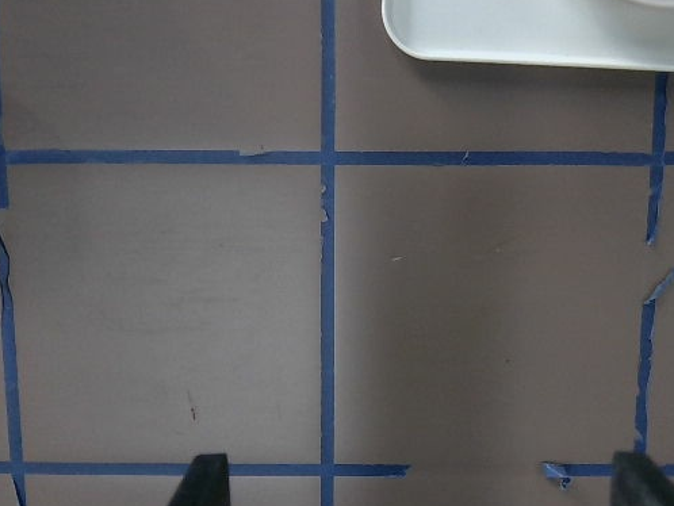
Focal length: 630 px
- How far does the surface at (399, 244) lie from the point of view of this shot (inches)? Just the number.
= 18.3
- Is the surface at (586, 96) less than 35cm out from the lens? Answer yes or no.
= No
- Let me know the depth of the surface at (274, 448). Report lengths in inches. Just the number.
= 19.3
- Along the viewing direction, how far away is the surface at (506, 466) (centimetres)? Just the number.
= 48.3
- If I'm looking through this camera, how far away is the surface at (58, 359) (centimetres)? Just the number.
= 48.9
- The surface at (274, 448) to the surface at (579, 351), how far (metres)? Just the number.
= 0.245
